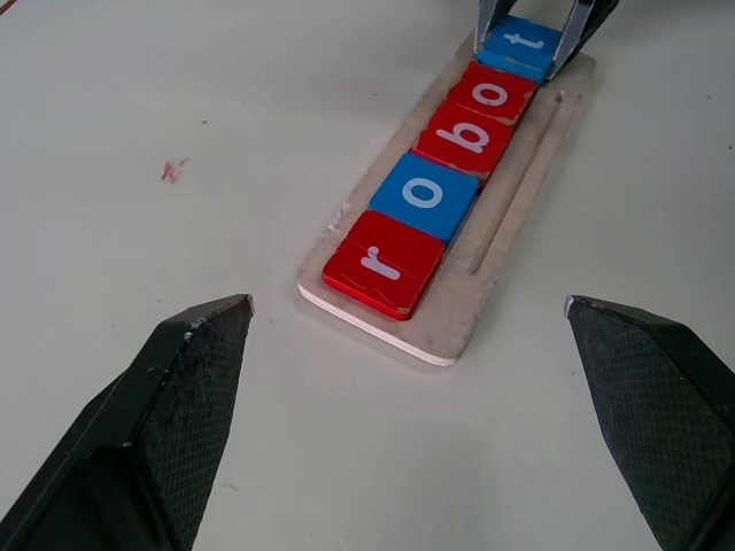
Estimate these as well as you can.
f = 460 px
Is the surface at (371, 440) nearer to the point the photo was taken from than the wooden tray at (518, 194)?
Yes
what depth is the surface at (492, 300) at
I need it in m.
Around 0.158 meters
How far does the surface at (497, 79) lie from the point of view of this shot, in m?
Around 0.202 meters
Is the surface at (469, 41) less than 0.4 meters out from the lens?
Yes
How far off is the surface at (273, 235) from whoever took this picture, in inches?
Around 6.7 inches
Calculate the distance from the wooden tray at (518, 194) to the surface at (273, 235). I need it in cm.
Around 9.7 centimeters
